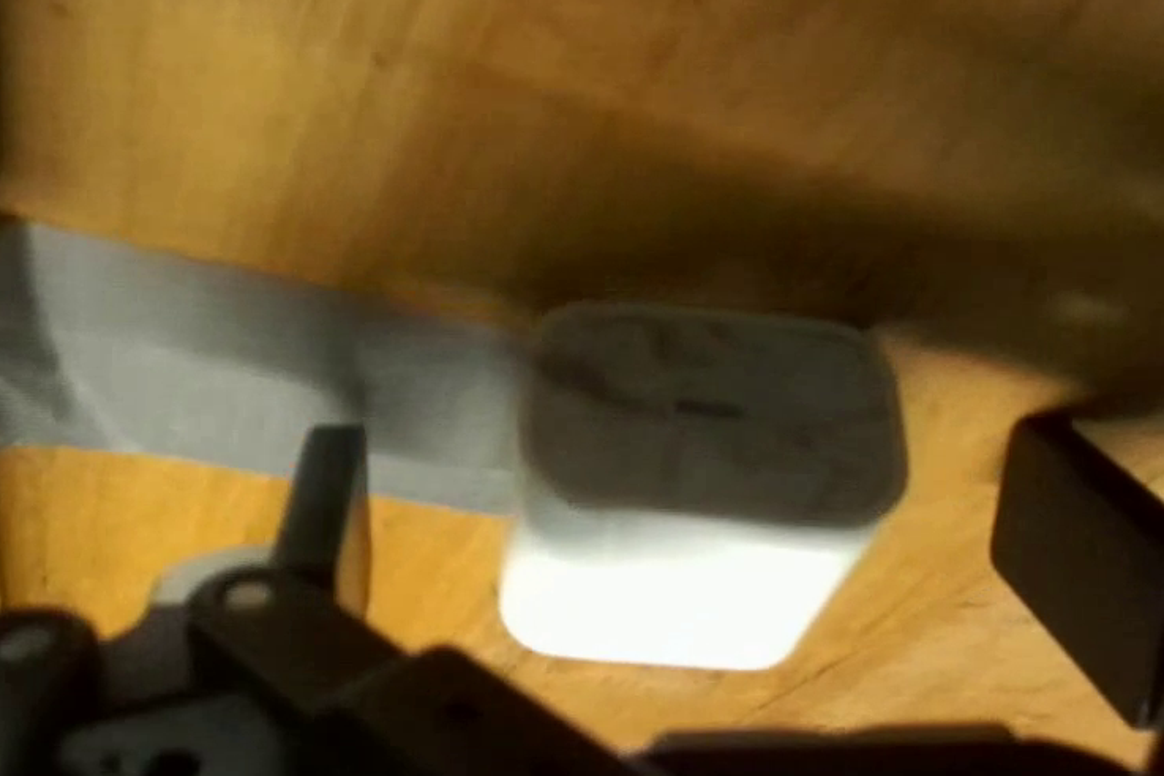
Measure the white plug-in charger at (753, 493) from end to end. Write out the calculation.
Real size: about 4.0 cm
Endpoints: (522, 473), (892, 506)
Size in pixels = sqrt((892 - 522)^2 + (506 - 473)^2) = 371 px
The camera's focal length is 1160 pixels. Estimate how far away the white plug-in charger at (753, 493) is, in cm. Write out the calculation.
Distance = focal length * real size / size in pixels = 1160 * 4.0 / 371 = 12.5 cm
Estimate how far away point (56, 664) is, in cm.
9.9
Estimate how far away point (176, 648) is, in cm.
11.2
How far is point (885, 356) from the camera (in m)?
0.147
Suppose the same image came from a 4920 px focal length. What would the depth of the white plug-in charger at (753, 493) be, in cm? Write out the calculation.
Distance = focal length * real size / size in pixels = 4920 * 4.0 / 371 = 53.0 cm
